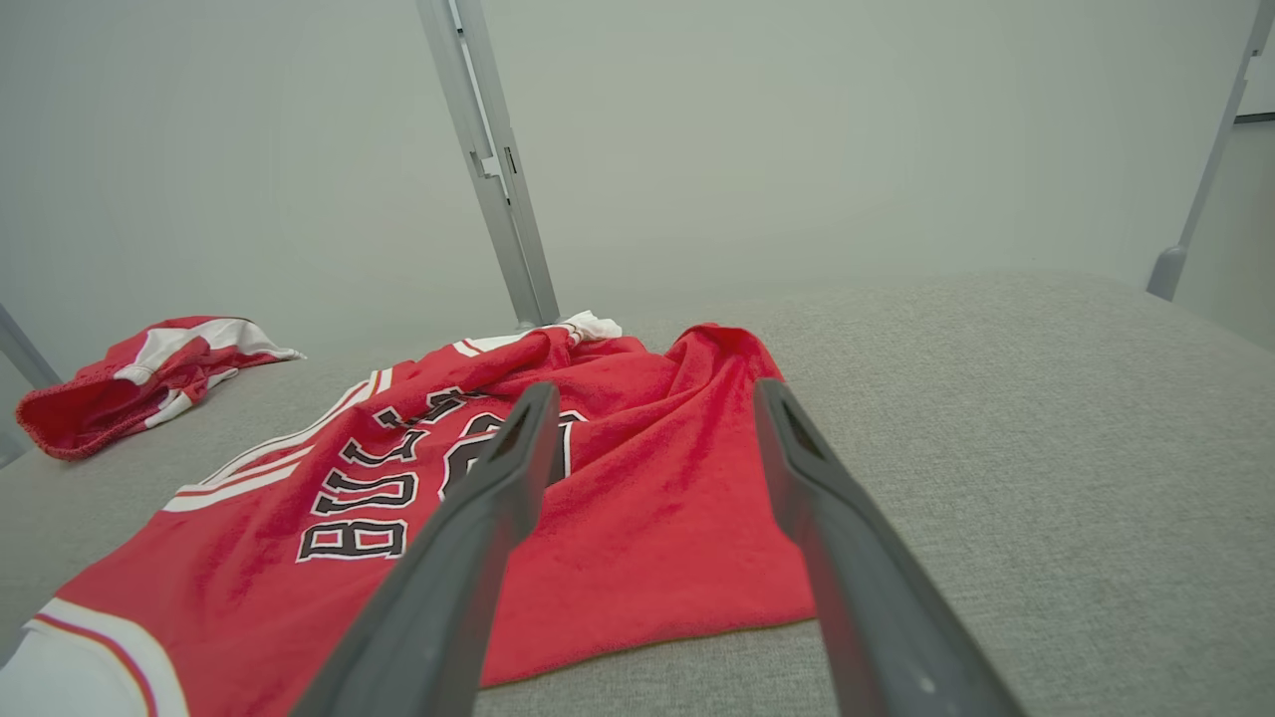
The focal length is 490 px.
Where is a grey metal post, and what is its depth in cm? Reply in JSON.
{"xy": [458, 36], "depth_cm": 61.5}
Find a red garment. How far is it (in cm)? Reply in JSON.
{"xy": [130, 391], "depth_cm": 40.3}
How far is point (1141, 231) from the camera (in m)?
0.676
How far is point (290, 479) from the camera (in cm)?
27.3
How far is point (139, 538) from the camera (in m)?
0.276
